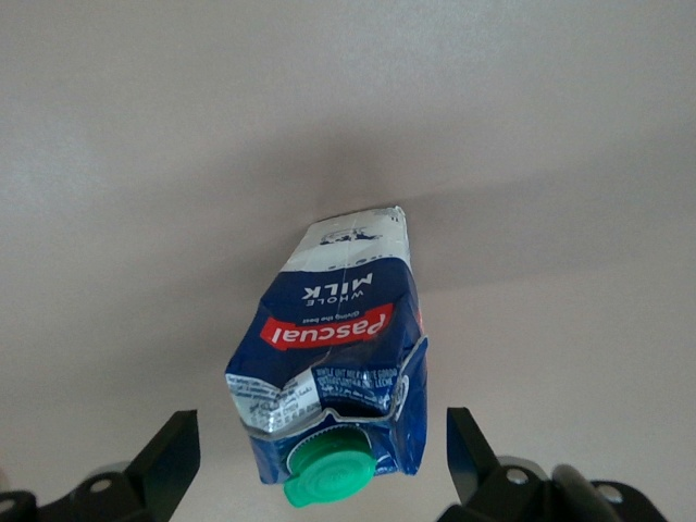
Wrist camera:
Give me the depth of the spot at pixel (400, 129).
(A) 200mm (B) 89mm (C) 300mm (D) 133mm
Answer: C
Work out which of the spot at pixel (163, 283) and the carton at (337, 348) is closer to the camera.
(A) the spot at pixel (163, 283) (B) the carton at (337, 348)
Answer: B
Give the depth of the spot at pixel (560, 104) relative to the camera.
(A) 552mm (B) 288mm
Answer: B
